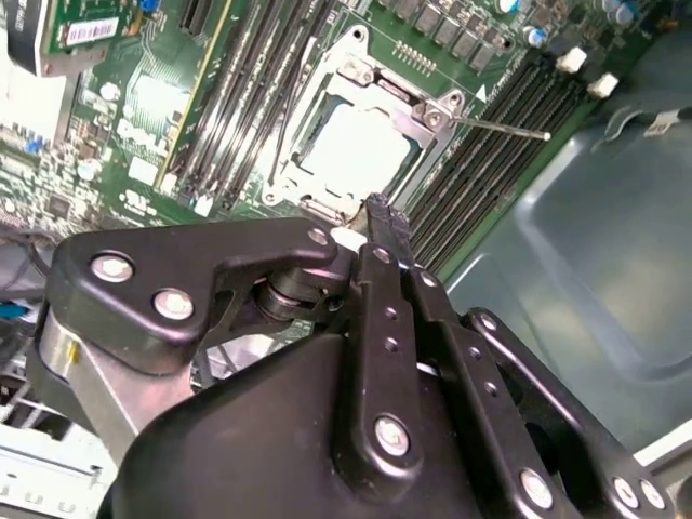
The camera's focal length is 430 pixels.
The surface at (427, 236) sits 25 centimetres from the camera.
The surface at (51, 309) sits 7 centimetres from the camera.
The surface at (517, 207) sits 24 centimetres from the camera.
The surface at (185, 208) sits 24 centimetres from the camera.
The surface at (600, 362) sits 15 centimetres from the camera.
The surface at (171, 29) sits 19 centimetres from the camera.
